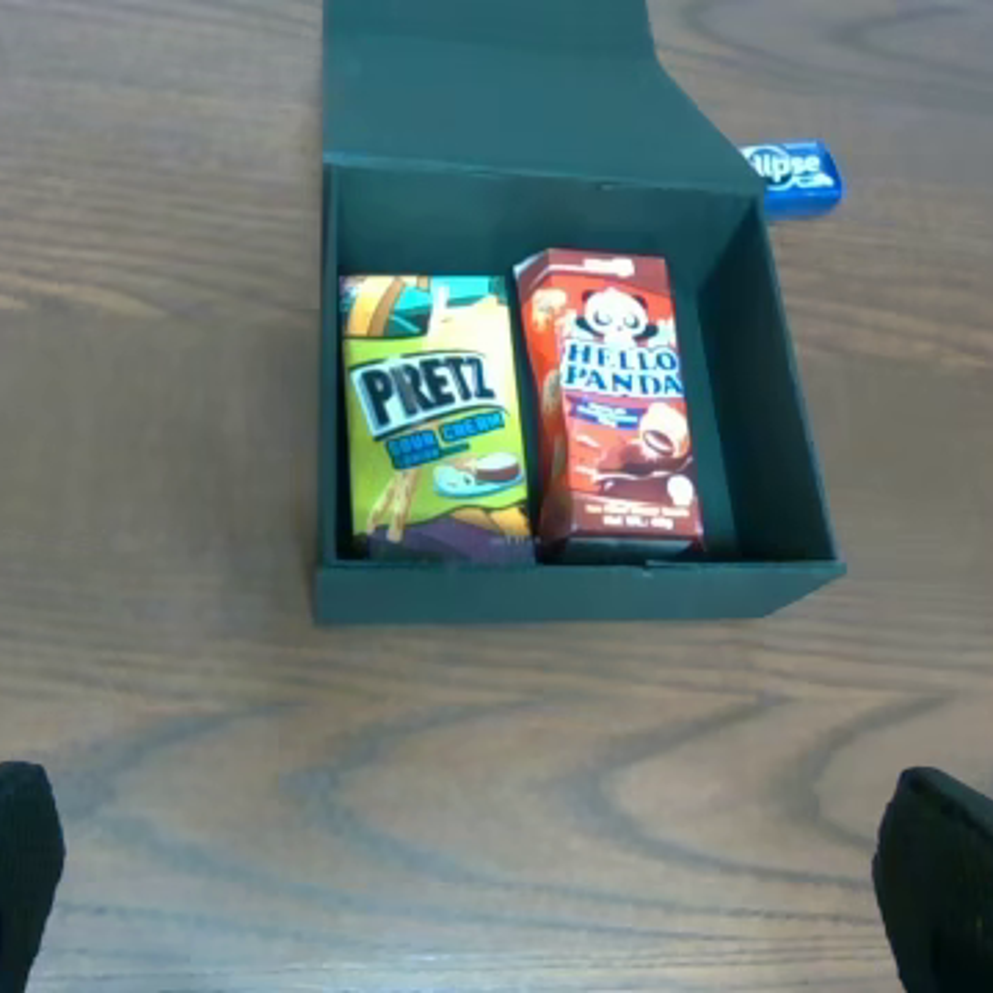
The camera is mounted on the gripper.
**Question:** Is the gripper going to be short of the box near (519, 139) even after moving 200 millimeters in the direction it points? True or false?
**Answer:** true

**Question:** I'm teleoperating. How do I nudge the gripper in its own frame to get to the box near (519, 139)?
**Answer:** right 2.7 centimeters, up 4.0 centimeters, forward 37.4 centimeters

